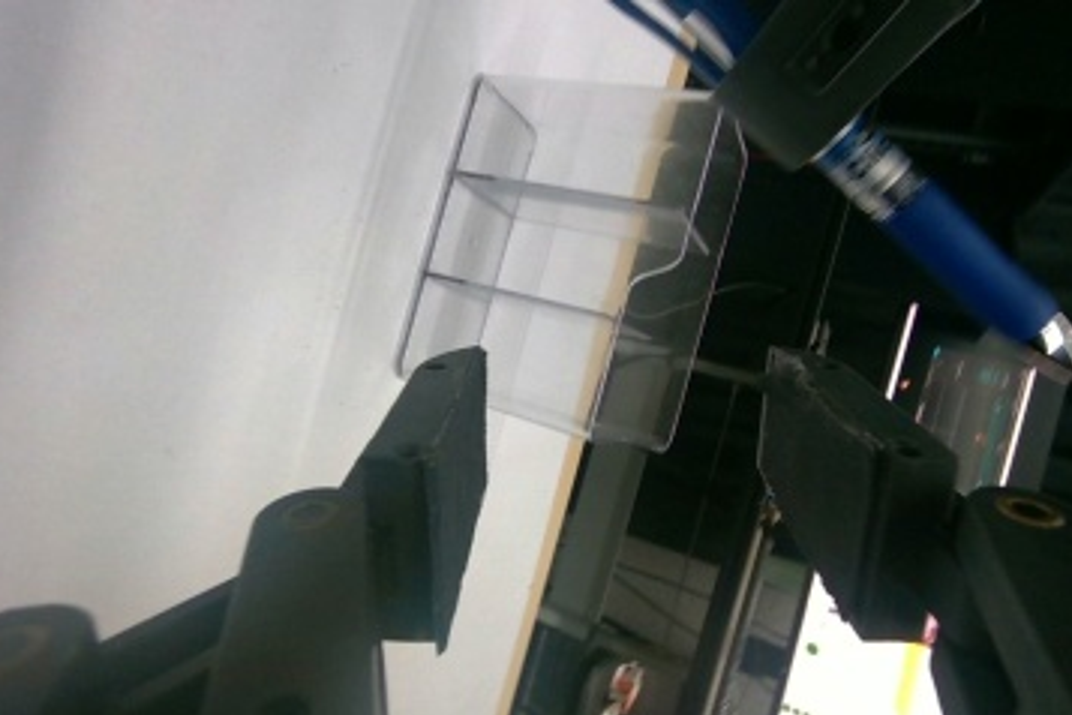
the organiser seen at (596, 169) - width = 11.6 centimeters
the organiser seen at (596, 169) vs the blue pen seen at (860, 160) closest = the blue pen
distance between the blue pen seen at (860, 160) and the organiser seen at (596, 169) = 11.9 centimeters
